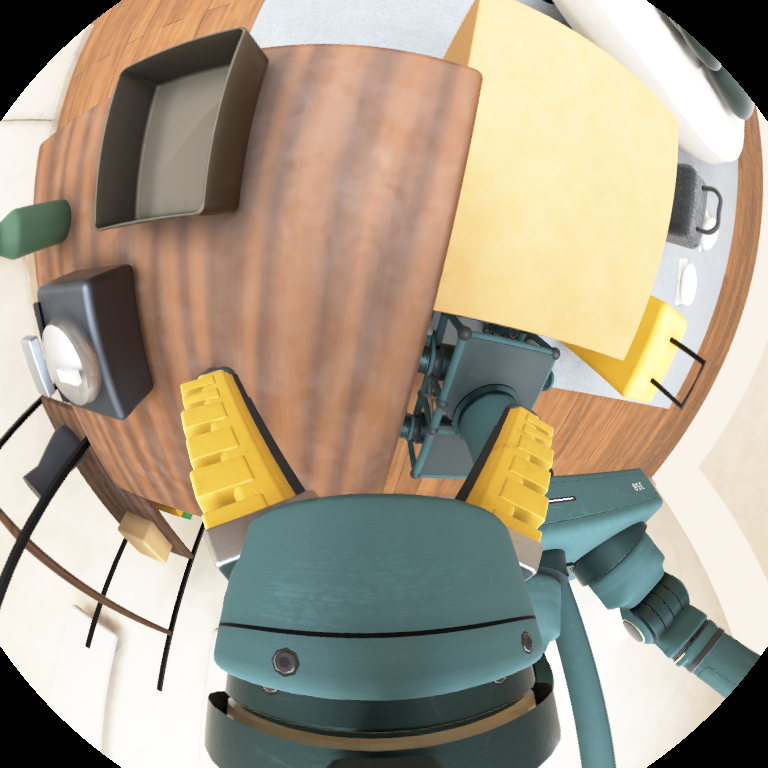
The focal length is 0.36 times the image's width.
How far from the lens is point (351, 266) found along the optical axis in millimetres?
221

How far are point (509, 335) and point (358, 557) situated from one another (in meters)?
0.974

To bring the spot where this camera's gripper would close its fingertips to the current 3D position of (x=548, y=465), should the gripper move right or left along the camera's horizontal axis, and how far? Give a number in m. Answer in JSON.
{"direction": "right", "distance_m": 0.062}

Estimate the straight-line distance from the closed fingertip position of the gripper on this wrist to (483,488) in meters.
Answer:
0.059

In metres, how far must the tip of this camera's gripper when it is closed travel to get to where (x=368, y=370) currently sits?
0.160

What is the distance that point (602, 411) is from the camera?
4.624ft

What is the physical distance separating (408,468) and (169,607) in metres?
1.532

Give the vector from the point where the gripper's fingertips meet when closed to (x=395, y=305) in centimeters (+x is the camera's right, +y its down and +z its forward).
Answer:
(1.5, -8.3, 12.4)

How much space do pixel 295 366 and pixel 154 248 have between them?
199mm

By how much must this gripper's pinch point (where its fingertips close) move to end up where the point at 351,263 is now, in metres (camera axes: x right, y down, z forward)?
(-0.022, -0.115, 0.102)

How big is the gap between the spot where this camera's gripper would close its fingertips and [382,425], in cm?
19.9

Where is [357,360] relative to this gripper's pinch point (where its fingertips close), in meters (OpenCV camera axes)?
(-0.021, -0.036, 0.151)

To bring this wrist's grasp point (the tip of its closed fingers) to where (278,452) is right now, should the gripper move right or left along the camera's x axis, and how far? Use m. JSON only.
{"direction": "left", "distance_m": 0.024}

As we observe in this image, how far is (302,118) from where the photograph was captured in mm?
147

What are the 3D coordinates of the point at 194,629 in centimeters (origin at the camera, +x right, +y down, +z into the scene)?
(-87.1, 112.9, 71.4)

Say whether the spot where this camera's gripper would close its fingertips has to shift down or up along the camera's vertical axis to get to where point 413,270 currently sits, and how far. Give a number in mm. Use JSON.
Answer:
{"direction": "up", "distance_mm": 110}

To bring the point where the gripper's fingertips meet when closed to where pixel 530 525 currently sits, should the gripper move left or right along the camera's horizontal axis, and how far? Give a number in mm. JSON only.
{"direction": "right", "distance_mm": 46}

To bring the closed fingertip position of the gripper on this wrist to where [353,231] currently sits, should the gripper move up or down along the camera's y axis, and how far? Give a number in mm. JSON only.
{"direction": "up", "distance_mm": 138}

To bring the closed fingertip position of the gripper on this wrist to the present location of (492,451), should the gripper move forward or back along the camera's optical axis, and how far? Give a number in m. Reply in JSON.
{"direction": "back", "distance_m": 0.030}

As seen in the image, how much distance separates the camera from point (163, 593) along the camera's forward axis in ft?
2.602
